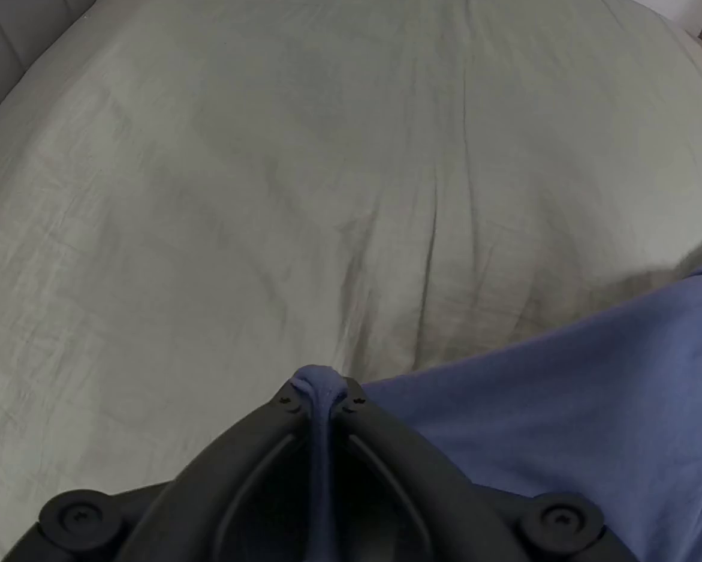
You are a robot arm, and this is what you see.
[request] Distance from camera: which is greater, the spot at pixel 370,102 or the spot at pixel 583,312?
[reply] Ranking the spot at pixel 370,102 and the spot at pixel 583,312 by depth, the farther comes out as the spot at pixel 370,102.
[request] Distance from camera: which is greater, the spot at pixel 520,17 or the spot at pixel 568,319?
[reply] Ranking the spot at pixel 520,17 and the spot at pixel 568,319 by depth, the farther comes out as the spot at pixel 520,17.
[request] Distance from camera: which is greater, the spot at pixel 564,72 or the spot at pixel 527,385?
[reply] Ranking the spot at pixel 564,72 and the spot at pixel 527,385 by depth, the farther comes out as the spot at pixel 564,72.
